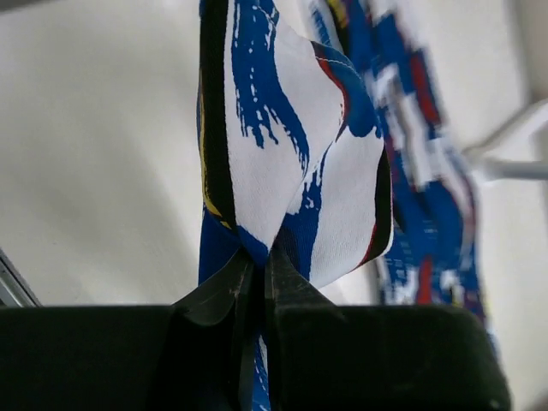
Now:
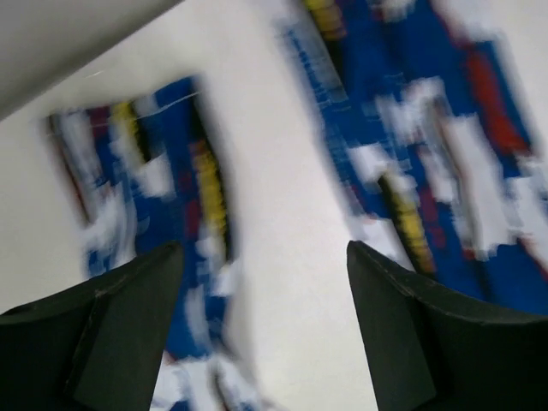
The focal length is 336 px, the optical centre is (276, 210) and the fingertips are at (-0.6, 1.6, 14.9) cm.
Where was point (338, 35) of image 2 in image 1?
[344, 22]
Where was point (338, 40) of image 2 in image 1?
[345, 24]
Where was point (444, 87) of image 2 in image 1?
[399, 71]
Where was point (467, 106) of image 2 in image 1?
[410, 87]
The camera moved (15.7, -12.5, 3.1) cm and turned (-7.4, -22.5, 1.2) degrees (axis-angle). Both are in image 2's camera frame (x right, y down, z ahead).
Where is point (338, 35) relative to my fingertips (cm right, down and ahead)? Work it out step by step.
Same point in image 1: (344, 22)
Lens distortion: small
With the camera's turn undone = (344, 22) rotated by (7.4, 22.5, -1.2) degrees = (512, -88)
Shift in x = 512 - 338 = 174 px
Pixels from centre = 512 - 276 = 236 px
Depth = (focal length * move right - pixels from centre * move ahead) / shift = (336 * 15.7 - 236 * 3.1) / 174 = (5275.2 - 731.6) / 174 = 4543.6 / 174 = 26.1 cm
Right of the camera = (x - centre x) * depth / focal length = (338 - 276) * 26.1 / 336 = 4.8 cm
Down from the camera = (y - centre y) * depth / focal length = (35 - 210) * 26.1 / 336 = -13.6 cm
Offset = (right, down, depth) - fingertips = (4.8, -13.6, 26.1) - (-0.6, 1.6, 14.9) = (5.4, -15.2, 11.2) cm
Between the fingers? no
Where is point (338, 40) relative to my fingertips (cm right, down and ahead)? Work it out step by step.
Same point in image 1: (345, 24)
Lens distortion: small
With the camera's turn undone = (345, 24) rotated by (7.4, 22.5, -1.2) degrees = (514, -86)
Shift in x = 514 - 338 = 176 px
Pixels from centre = 514 - 276 = 238 px
Depth = (focal length * move right - pixels from centre * move ahead) / shift = (336 * 15.7 - 238 * 3.1) / 176 = (5275.2 - 737.8) / 176 = 4537.4 / 176 = 25.8 cm
Right of the camera = (x - centre x) * depth / focal length = (338 - 276) * 25.8 / 336 = 4.8 cm
Down from the camera = (y - centre y) * depth / focal length = (40 - 210) * 25.8 / 336 = -13.1 cm
Offset = (right, down, depth) - fingertips = (4.8, -13.1, 25.8) - (-0.6, 1.6, 14.9) = (5.4, -14.7, 10.9) cm
Between the fingers? no
